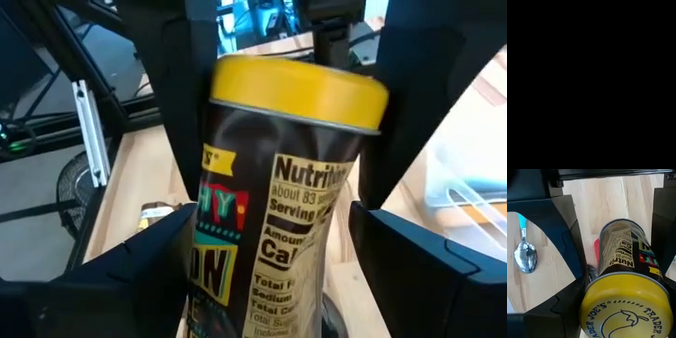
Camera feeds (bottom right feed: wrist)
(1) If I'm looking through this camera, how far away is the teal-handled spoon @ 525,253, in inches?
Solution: Approximately 11.4 in.
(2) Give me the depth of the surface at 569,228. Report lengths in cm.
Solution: Approximately 9.2 cm.
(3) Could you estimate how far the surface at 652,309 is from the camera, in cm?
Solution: Approximately 6.6 cm.
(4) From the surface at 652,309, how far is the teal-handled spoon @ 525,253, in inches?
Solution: Approximately 10.6 in.
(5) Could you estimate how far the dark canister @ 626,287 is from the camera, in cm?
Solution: Approximately 6.6 cm.
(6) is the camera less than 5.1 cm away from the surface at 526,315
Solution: Yes.
